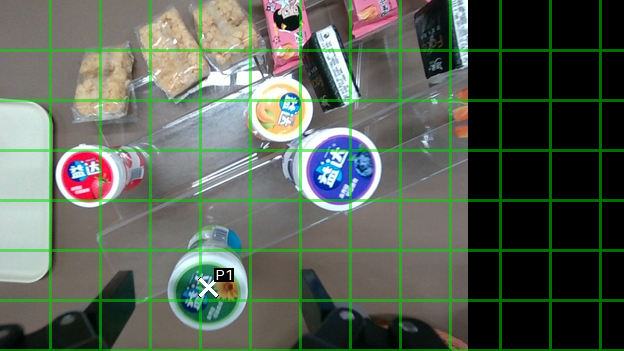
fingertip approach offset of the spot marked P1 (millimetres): 31
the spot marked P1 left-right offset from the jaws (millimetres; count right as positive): -10
